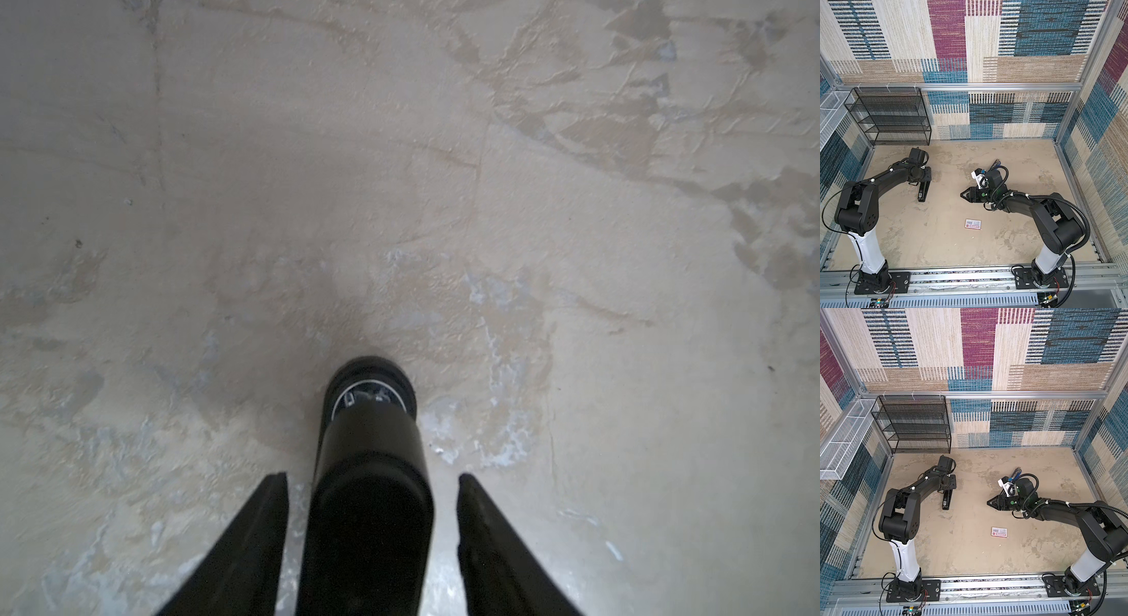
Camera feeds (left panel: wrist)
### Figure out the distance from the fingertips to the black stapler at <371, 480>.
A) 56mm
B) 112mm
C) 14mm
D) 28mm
D)

